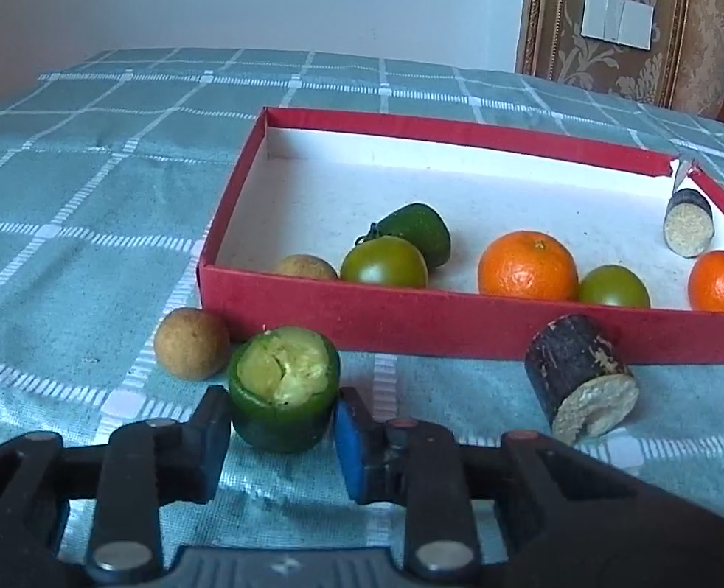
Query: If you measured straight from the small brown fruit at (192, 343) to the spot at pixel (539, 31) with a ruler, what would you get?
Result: 875 mm
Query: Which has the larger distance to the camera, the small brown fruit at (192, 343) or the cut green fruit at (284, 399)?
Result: The small brown fruit
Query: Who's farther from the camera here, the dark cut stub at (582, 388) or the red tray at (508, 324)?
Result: The red tray
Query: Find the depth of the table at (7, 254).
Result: 239 mm
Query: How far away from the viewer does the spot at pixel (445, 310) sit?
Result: 197 mm
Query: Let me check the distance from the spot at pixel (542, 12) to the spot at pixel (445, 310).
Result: 824 mm
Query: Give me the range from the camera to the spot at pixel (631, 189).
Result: 371 mm
